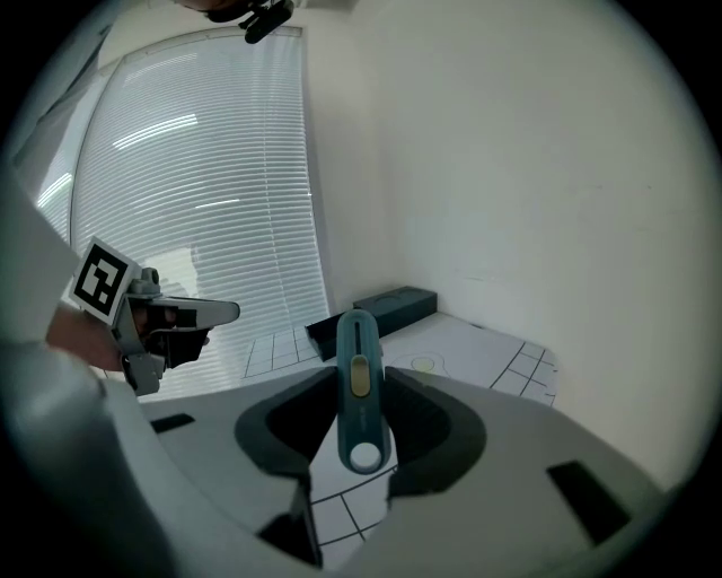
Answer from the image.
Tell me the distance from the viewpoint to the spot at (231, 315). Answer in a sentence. I'd estimate 7.0 inches.
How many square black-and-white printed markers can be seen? There is one square black-and-white marker.
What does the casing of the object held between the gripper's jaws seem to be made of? It looks like plastic.
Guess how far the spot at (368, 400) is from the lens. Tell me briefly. Maybe 3.8 inches.
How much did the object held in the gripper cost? Can't tell from the photo.
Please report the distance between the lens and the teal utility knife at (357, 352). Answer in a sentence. It's 4.4 inches away.
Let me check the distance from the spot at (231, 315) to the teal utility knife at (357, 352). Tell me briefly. About 6.7 inches apart.
